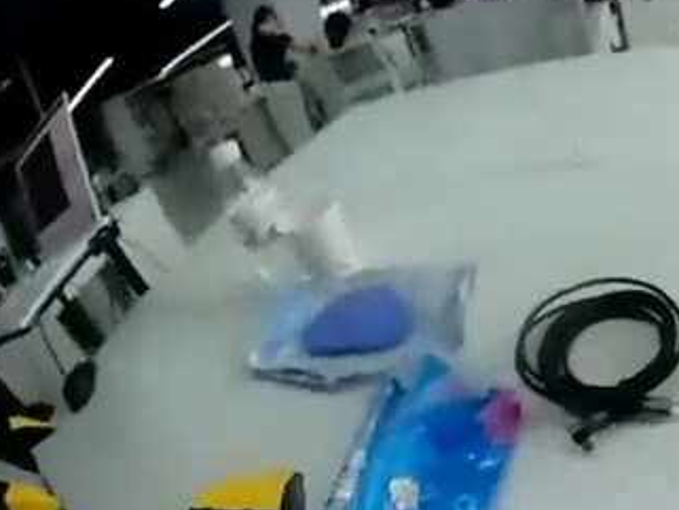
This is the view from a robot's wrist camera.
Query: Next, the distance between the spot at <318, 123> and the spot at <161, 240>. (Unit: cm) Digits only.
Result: 223.2
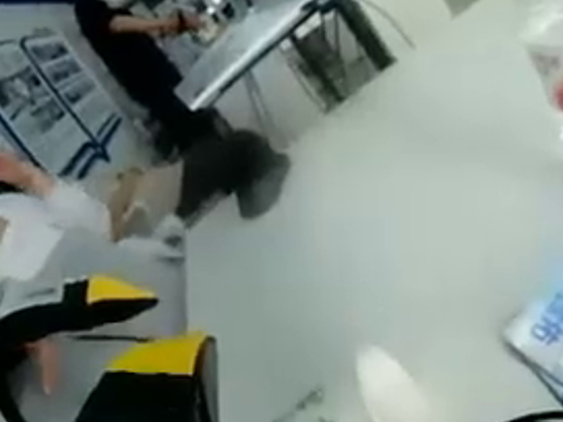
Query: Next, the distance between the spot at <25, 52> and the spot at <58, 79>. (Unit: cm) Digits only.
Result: 44.1
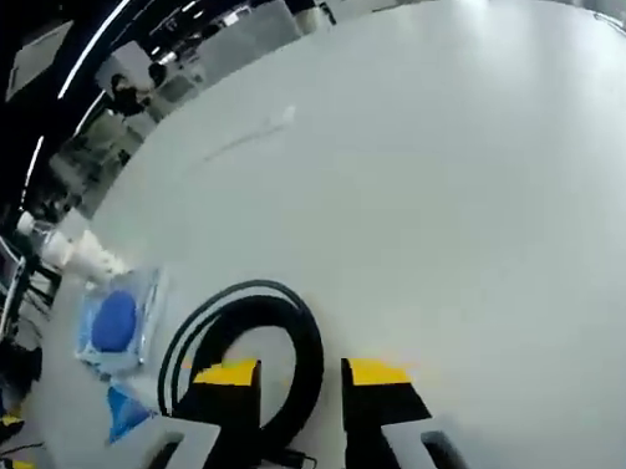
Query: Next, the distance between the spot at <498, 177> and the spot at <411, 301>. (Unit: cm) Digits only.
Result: 11.1
